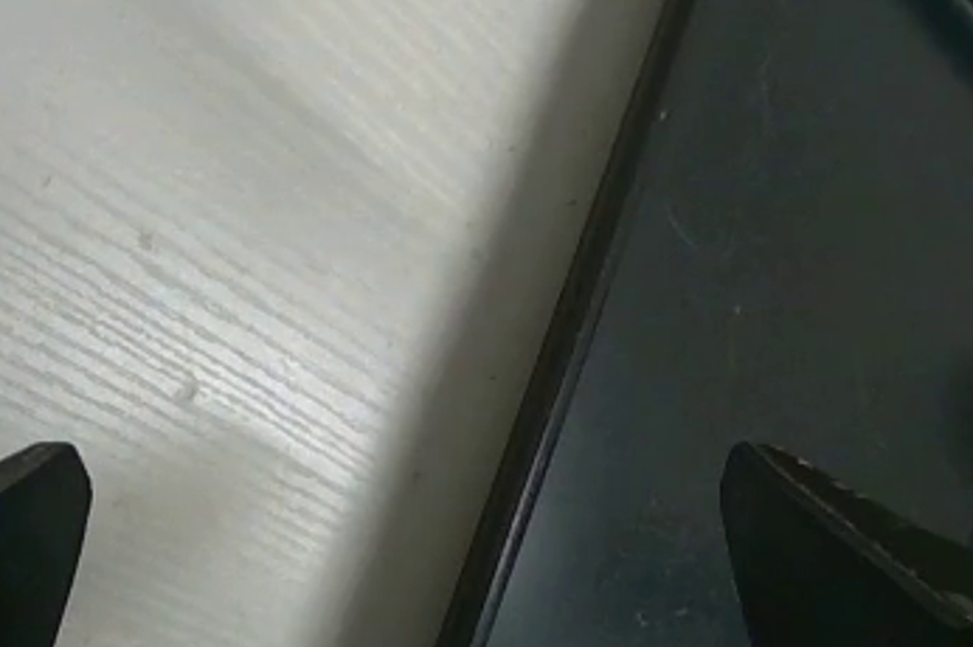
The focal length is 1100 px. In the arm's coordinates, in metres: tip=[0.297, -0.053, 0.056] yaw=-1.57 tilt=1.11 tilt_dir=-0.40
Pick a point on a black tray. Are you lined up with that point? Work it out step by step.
Black tray: at (890, 220)
Spot straight below the gripper: (241, 464)
Gap right in the image ≈ 0.194 m
Gap up in the image ≈ 0.064 m
Image right, in the arm's axes = (cos(yaw), sin(yaw)) = (cos(-1.57), sin(-1.57)) = (0.001, -1.000)
Image up, in the arm's axes = (-sin(yaw), cos(yaw)) = (1.000, 0.001)
Move = gap right × image right + gap up × image up = 0.194 × (0.001, -1.000) + 0.064 × (1.000, 0.001) = (0.064, -0.194) m
Goal = tip + move = (0.297, -0.053) + (0.064, -0.194) = (0.361, -0.247) m
Length of the move = √(0.064² + (-0.194)²) = 0.204 m
Lined up (within 0.02 m)? 0.204 ≥ 0.02, so no
